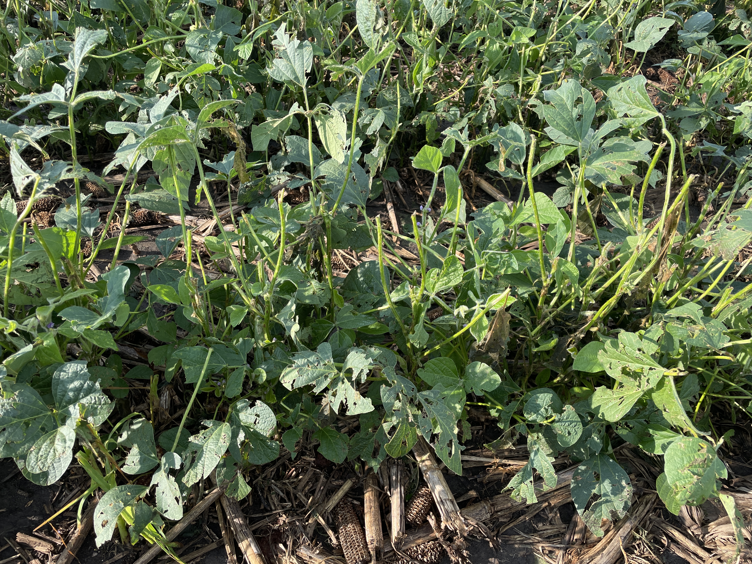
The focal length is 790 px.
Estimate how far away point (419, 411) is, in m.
0.700
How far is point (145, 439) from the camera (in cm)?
69.0
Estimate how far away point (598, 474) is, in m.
0.761
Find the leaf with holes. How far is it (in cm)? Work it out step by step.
Position in the image: (603, 487)
Edge pixels: (601, 454), (601, 536)
Apparent span = 536 - 454 = 82 px
True span ≈ 7.7 cm
Distance = focal length × true span / apparent span = 790 × 7.7 / 82 = 74.2 cm
